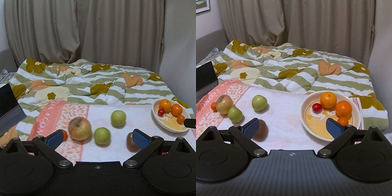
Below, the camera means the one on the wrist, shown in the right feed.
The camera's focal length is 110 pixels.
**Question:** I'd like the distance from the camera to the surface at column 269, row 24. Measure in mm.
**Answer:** 1156

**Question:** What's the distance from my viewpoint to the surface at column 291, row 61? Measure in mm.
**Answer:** 1036

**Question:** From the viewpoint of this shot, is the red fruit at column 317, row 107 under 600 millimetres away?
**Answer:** yes

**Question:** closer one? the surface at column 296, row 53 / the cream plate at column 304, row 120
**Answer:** cream plate at column 304, row 120

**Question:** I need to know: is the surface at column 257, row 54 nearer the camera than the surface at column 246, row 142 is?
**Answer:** no

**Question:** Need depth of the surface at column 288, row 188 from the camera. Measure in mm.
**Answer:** 35

